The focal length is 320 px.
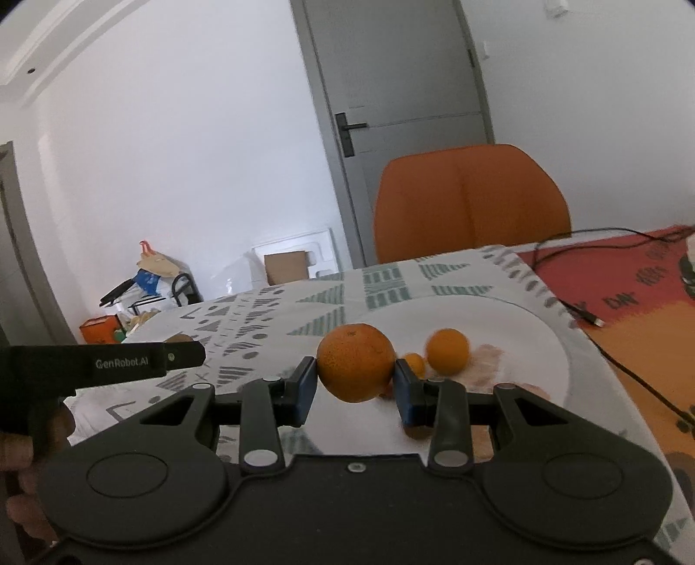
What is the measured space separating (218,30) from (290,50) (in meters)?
0.484

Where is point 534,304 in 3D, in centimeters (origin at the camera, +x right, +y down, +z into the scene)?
(19.0, 1.7, 31.1)

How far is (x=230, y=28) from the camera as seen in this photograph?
1270 millimetres

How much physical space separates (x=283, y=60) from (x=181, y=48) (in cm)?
67.9

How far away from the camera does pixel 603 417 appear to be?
167 millimetres

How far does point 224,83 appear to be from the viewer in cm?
141.5

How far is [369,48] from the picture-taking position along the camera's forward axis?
52.71 inches

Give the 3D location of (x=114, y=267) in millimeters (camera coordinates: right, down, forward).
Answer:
(-1749, -146, 1856)

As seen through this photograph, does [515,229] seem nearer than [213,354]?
No

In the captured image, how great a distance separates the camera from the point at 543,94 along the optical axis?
2.955 feet

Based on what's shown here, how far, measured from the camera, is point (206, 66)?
1.362 metres

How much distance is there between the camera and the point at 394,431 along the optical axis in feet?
0.720

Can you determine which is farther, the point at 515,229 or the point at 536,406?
the point at 515,229

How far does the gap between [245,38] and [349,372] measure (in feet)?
6.317

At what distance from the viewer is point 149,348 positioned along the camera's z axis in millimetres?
141

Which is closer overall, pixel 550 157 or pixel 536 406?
pixel 536 406

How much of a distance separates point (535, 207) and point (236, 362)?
27.70 inches

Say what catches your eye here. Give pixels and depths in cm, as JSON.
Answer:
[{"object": "white round plate", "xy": [513, 330], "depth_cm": 25.5}]
